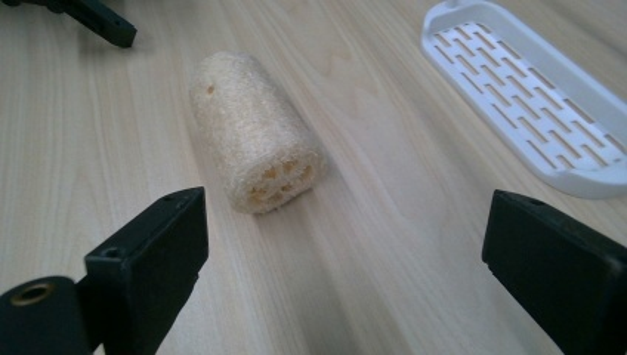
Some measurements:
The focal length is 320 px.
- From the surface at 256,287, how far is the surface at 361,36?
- About 19.4 cm.
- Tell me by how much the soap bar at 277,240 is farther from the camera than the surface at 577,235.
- I don't see the soap bar anywhere in the frame.
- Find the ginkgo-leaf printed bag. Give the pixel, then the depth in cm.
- This photo doesn't show any ginkgo-leaf printed bag.
